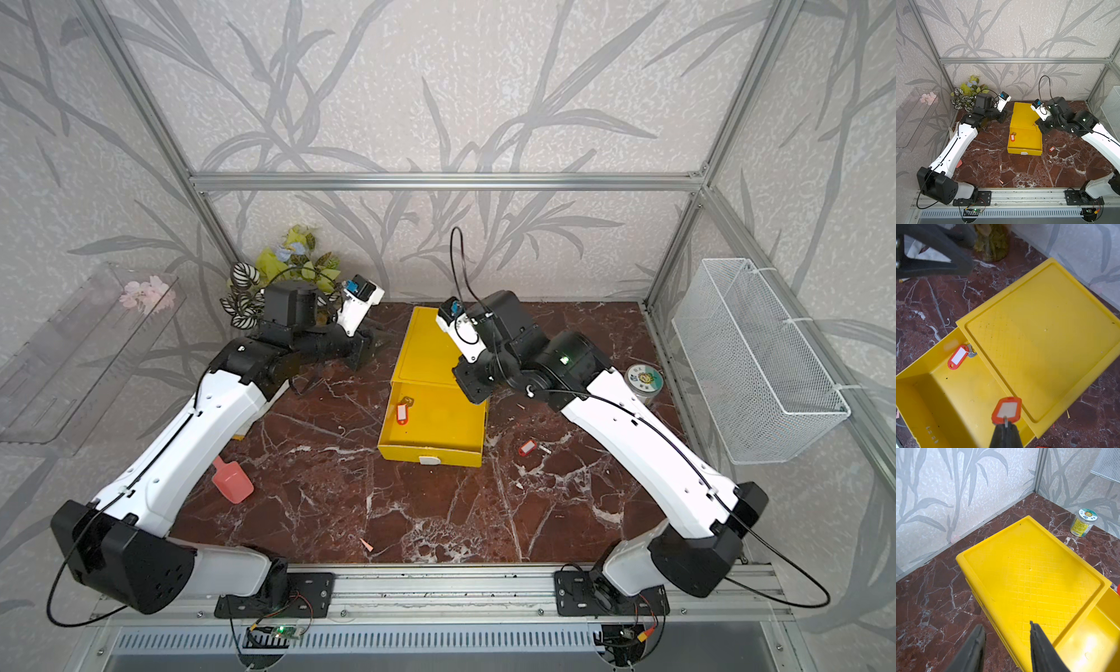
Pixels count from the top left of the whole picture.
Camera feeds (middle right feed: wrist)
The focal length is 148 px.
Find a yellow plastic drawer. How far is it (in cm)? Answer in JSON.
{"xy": [940, 407], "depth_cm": 25.9}
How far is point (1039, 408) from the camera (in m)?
0.192
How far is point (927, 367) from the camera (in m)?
0.258
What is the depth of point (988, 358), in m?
0.211
